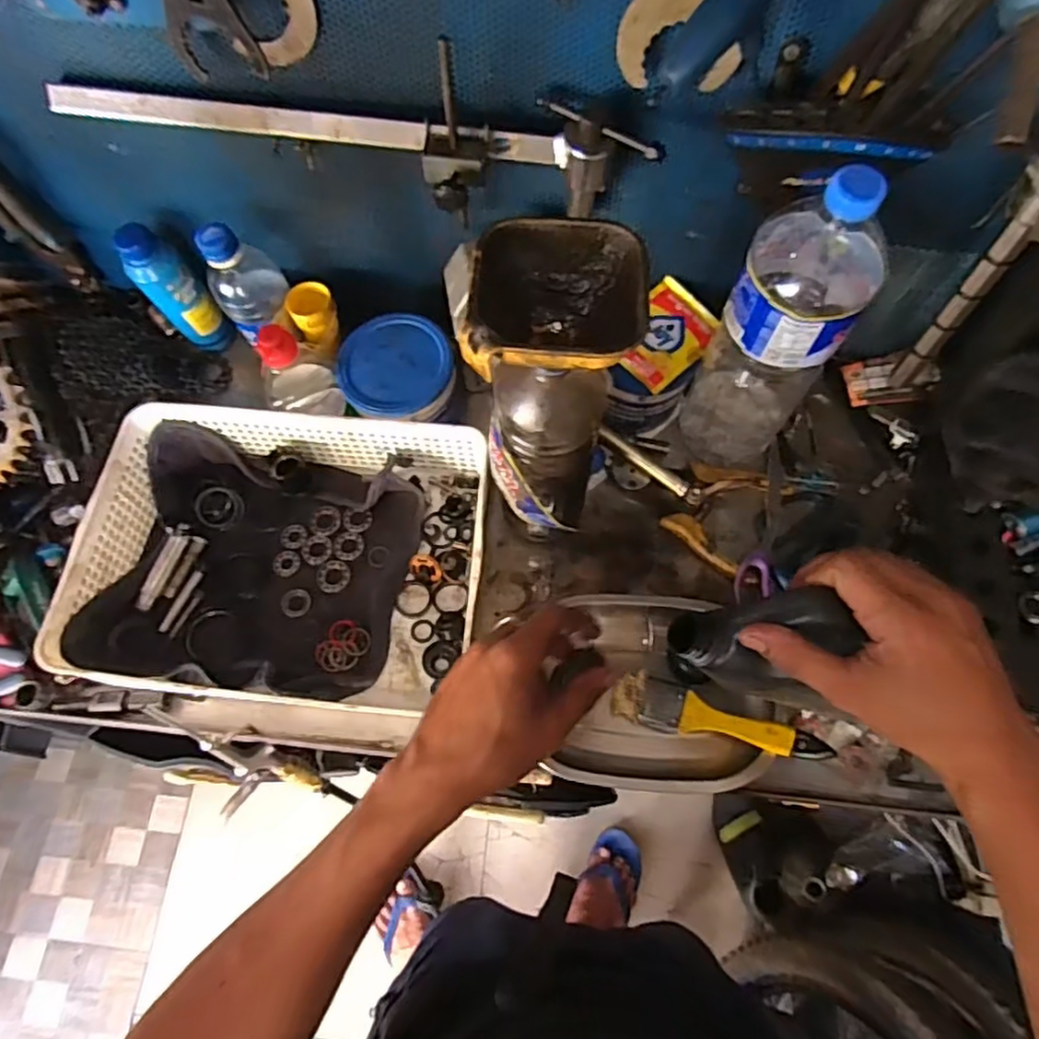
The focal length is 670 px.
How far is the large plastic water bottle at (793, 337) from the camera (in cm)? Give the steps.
Endpoints: (865, 165), (714, 468)
Real size ~ 26.9 cm
Apparent size = sqrt((865 - 714)**2 + (468 - 165)**2) = 339 px
Distance = focal length * real size / apparent size = 670 * 26.9 / 339 = 53.2 cm
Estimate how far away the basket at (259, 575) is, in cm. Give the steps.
Endpoints: (73, 541), (481, 572)
Real size ~ 35.8 cm
Apparent size = sqrt((481 - 73)**2 + (572 - 541)**2) = 409 px
Distance = focal length * real size / apparent size = 670 * 35.8 / 409 = 58.6 cm
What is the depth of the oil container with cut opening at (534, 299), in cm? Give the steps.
Endpoints: (447, 299), (648, 301)
Real size ~ 11.2 cm
Apparent size = sqrt((648 - 447)**2 + (301 - 299)**2) = 201 px
Distance = focal length * real size / apparent size = 670 * 11.2 / 201 = 37.3 cm
